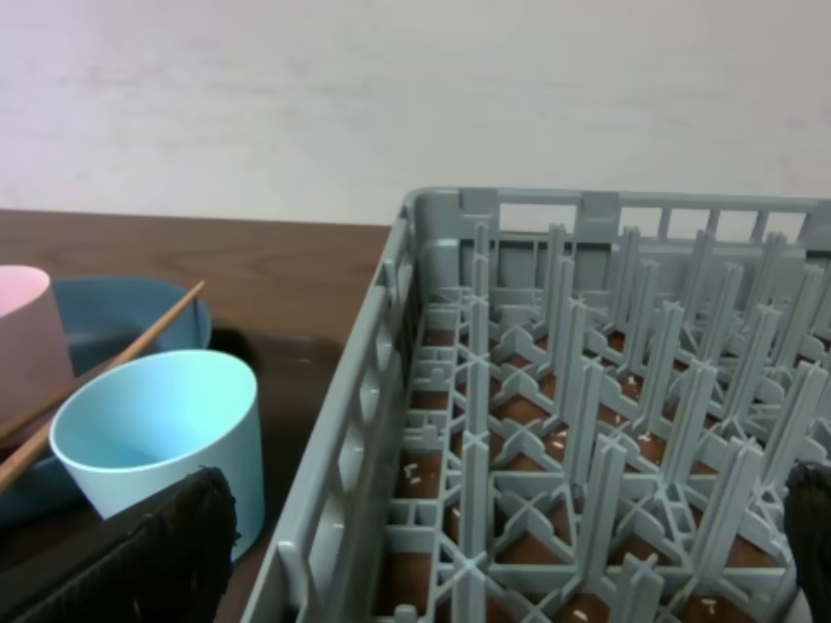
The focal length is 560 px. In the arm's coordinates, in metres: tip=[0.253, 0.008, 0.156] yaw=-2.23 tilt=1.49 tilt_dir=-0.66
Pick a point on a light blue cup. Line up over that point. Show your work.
Light blue cup: at (161, 421)
Spot straight below the gripper: below the image
Gap right in the image ~ -0.159 m
Gap up in the image ~ 0.136 m
Image right, in the arm's axes = (cos(yaw), sin(yaw)) = (cos(-2.23), sin(-2.23)) = (-0.612, -0.790)
Image up, in the arm's axes = (-sin(yaw), cos(yaw)) = (0.790, -0.612)
Move = gap right * image right + gap up * image up = -0.159 * (-0.612, -0.790) + 0.136 * (0.790, -0.612) = (0.205, 0.042) m
New position = tip + move = (0.253, 0.008) + (0.205, 0.042) = (0.458, 0.050) m
Distance to move = sqrt(0.205**2 + 0.042**2) = 0.209 m
Lined up before the move (within 0.02 m)? 0.209 >= 0.02, so no
